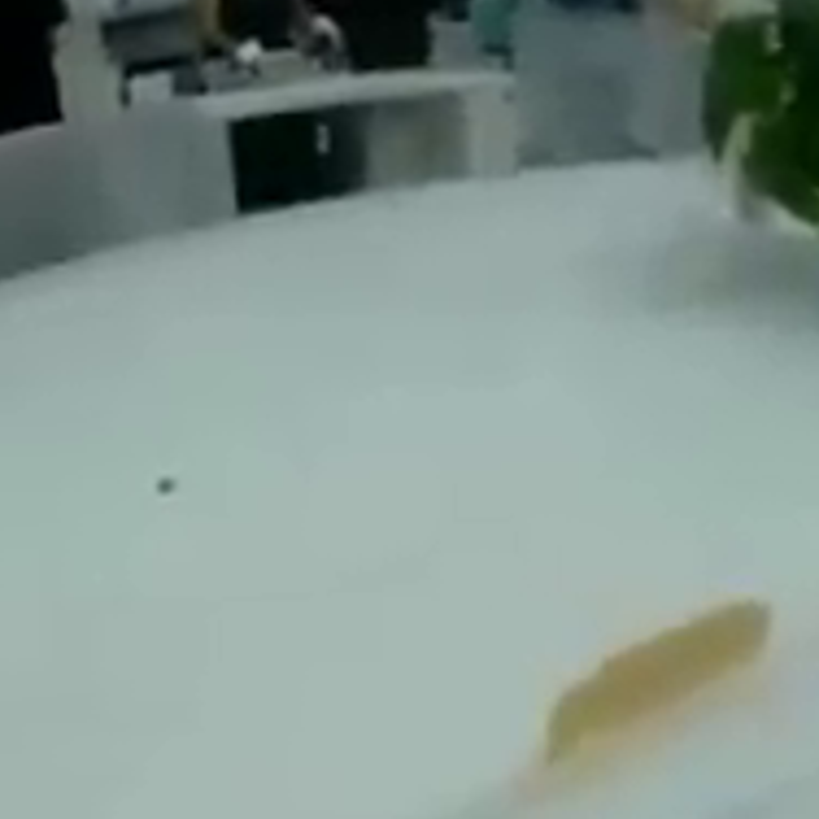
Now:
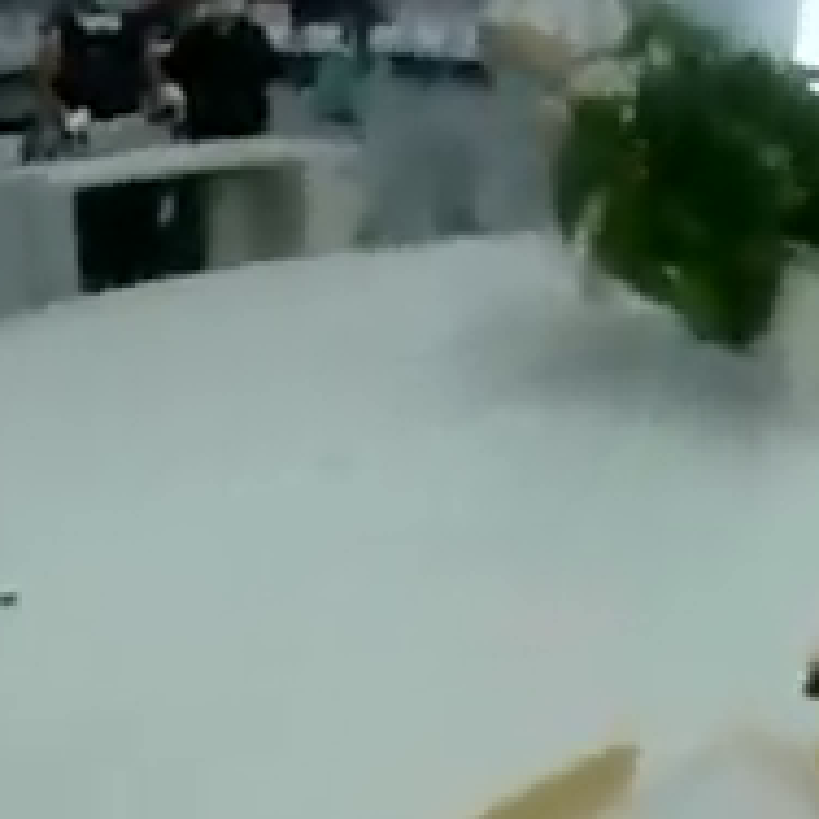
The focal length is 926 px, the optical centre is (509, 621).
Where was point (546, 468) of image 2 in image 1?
[699, 371]
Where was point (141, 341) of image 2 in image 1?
[301, 257]
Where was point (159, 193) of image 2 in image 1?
[314, 123]
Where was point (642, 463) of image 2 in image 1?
[793, 370]
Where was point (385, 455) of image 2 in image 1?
[541, 357]
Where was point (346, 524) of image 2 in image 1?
[502, 418]
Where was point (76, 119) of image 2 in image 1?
[245, 51]
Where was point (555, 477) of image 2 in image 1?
[707, 380]
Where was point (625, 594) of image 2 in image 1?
[771, 487]
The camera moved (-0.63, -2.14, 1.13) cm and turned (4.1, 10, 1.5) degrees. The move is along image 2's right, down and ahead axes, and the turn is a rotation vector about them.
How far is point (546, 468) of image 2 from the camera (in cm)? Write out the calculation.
In image 1: (699, 371)
Lens distortion: too large to triangulate
Depth ≈ 54.6 cm
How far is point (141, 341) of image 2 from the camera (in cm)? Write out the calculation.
In image 1: (301, 257)
Lens distortion: too large to triangulate
Depth ≈ 75.3 cm
